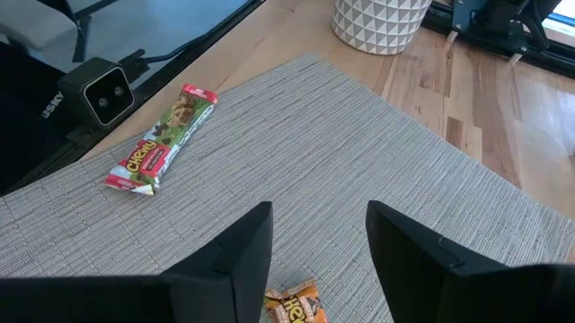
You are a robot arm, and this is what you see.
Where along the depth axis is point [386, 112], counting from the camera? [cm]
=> 35.8 centimetres
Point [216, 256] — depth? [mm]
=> 66 millimetres
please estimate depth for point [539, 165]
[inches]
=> 13.5 inches
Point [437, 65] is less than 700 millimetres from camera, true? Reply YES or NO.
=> YES
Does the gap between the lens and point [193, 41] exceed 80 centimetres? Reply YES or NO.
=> NO
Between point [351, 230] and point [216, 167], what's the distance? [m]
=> 0.136 metres
